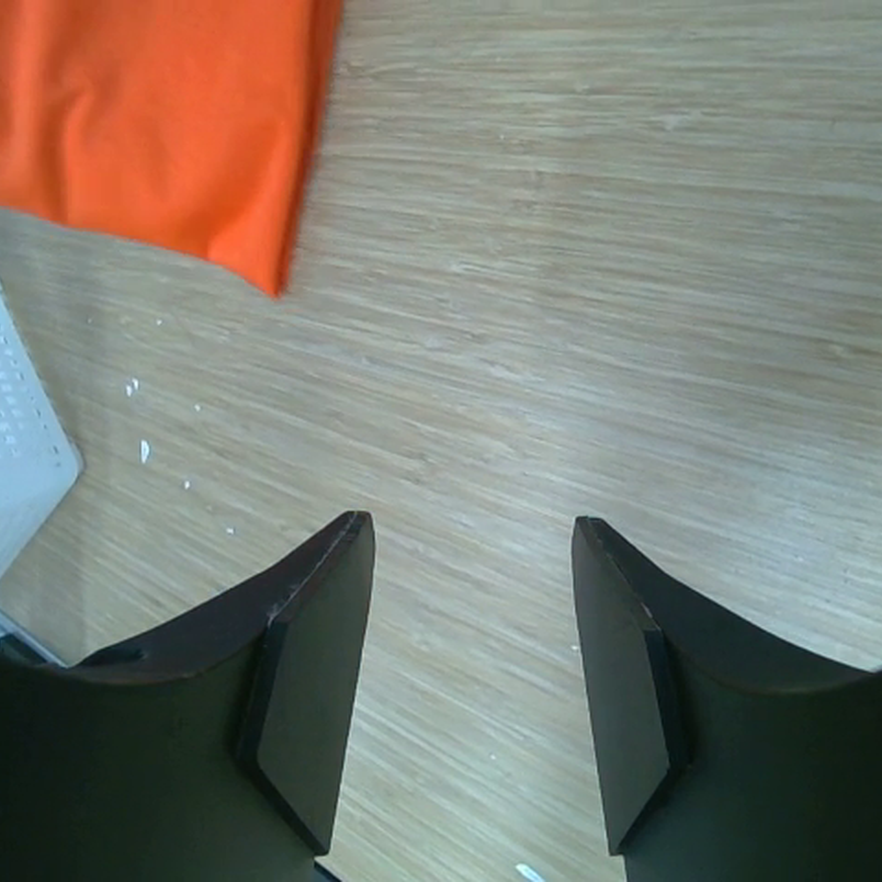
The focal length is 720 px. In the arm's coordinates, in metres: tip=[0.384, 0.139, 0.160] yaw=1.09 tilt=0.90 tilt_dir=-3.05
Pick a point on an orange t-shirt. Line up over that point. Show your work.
Orange t-shirt: at (151, 120)
Going straight down, the gripper lands at: (693, 439)
Gap right in the image ≈ -0.275 m
Gap up in the image ≈ 0.145 m
Image right, in the arm's axes = (cos(yaw), sin(yaw)) = (cos(1.09), sin(1.09)) = (0.462, 0.887)
Image up, in the arm's axes = (-sin(yaw), cos(yaw)) = (-0.887, 0.462)
Move = gap right × image right + gap up × image up = -0.275 × (0.462, 0.887) + 0.145 × (-0.887, 0.462) = (-0.256, -0.177) m
Goal = tip + move = (0.384, 0.139) + (-0.256, -0.177) = (0.128, -0.038) m
Distance to move = √((-0.256)² + (-0.177)²) = 0.311 m
Lined up before moving (within 0.02 m)? 0.311 ≥ 0.02, so no
